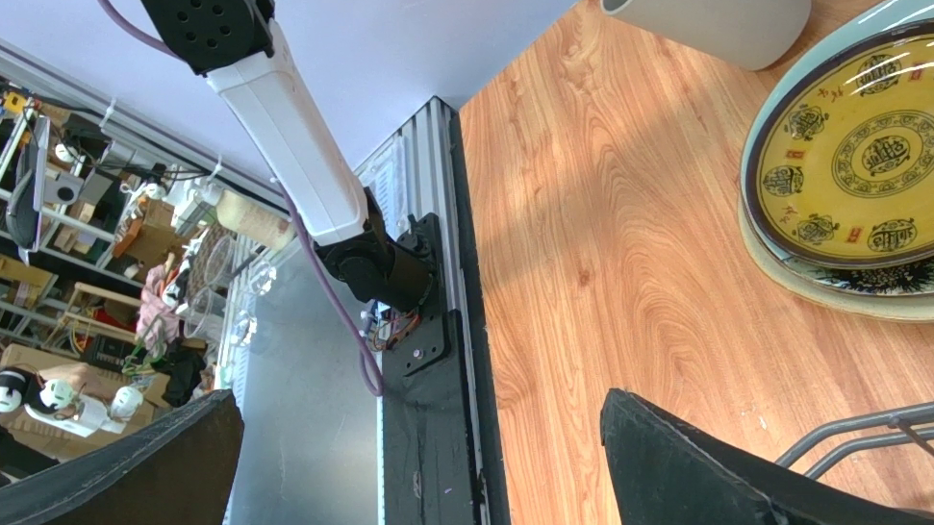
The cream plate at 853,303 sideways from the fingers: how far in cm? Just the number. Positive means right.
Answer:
24.2
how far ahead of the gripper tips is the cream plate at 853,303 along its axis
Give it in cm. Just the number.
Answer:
15.0
